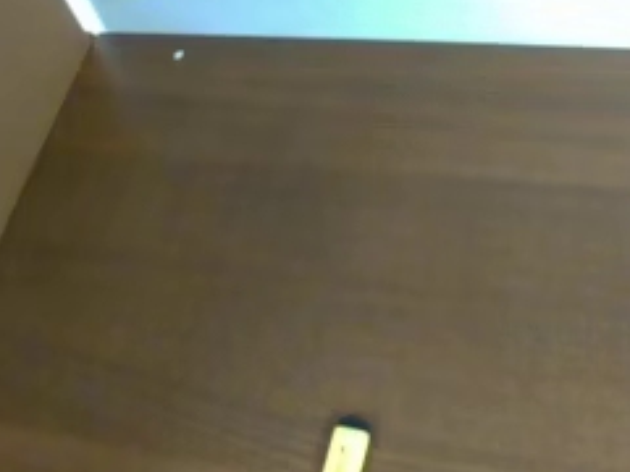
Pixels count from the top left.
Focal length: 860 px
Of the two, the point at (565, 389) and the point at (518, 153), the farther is the point at (518, 153).
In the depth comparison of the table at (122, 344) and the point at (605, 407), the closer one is the point at (605, 407).
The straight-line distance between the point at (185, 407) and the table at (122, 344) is 3.3 inches.
